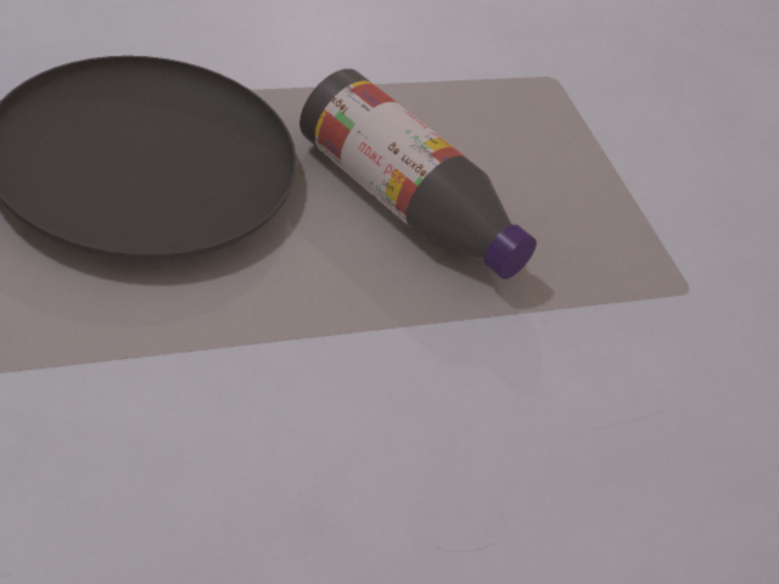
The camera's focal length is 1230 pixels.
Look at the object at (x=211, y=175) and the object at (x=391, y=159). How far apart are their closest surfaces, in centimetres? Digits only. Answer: 0.8
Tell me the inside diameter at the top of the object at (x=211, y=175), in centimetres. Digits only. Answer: 18.0
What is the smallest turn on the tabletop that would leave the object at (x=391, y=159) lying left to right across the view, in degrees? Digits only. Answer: 47
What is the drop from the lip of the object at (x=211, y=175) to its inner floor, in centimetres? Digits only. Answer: 1.8
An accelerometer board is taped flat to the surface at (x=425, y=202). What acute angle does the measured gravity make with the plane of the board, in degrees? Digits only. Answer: 25
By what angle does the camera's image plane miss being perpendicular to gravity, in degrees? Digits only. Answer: 46
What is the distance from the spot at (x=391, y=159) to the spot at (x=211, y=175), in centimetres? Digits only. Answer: 11.3
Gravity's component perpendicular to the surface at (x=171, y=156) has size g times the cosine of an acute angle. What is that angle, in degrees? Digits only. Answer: 0
